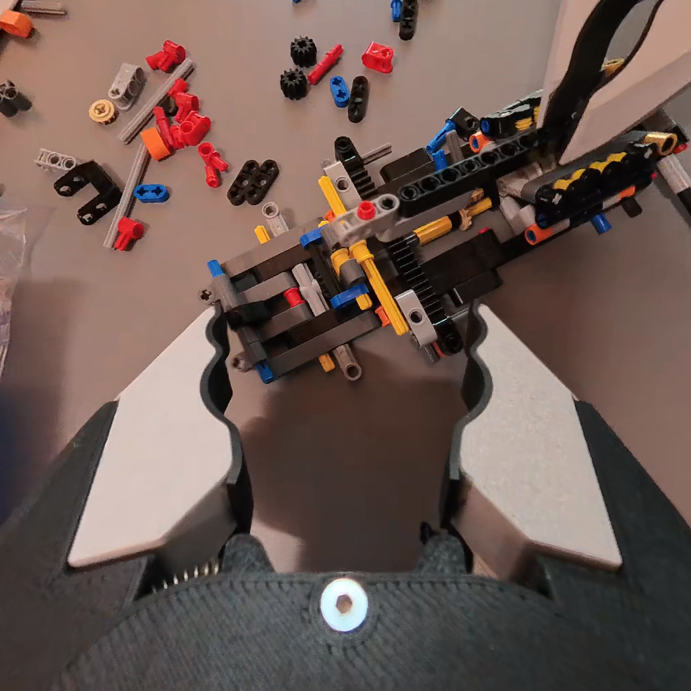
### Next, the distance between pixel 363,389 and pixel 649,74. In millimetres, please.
approx. 136 millimetres

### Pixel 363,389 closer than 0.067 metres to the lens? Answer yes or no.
no

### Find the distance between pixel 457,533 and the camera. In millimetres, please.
approx. 74 millimetres

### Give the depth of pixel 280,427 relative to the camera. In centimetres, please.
approx. 16.3 centimetres

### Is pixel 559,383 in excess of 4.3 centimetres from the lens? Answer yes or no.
yes

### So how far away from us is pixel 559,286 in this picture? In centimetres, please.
approx. 16.8 centimetres

